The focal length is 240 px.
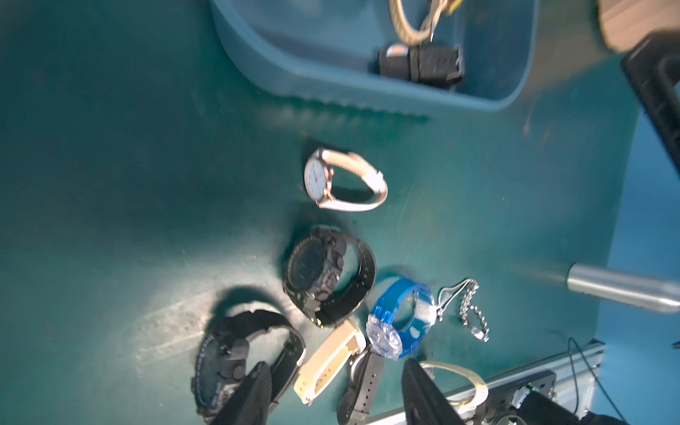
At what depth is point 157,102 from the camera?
0.146 meters

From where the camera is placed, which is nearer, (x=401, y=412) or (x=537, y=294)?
(x=401, y=412)

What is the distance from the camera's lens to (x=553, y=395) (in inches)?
16.51

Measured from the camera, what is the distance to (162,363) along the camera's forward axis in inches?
6.63

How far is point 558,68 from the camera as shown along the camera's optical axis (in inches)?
12.43

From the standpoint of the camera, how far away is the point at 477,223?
0.948ft

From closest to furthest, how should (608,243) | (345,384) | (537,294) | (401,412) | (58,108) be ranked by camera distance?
(58,108), (345,384), (401,412), (537,294), (608,243)

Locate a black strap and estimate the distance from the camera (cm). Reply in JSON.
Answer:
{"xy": [362, 383], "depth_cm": 22.3}

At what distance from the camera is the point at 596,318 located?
0.476 metres

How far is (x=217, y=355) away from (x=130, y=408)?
0.268ft

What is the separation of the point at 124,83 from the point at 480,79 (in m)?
0.274

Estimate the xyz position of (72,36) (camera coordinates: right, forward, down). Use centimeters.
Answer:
(-14.2, 12.8, -9.5)

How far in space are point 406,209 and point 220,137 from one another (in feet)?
0.573

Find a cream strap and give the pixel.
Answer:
(332, 361)

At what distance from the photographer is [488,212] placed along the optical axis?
0.965ft

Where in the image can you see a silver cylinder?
(622,289)

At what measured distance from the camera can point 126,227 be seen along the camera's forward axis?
149 millimetres

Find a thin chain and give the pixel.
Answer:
(471,312)

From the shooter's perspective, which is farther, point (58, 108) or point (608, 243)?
point (608, 243)

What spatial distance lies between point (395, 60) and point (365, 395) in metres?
0.279

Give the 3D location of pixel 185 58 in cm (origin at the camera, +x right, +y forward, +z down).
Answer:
(-9.5, 14.9, -9.8)
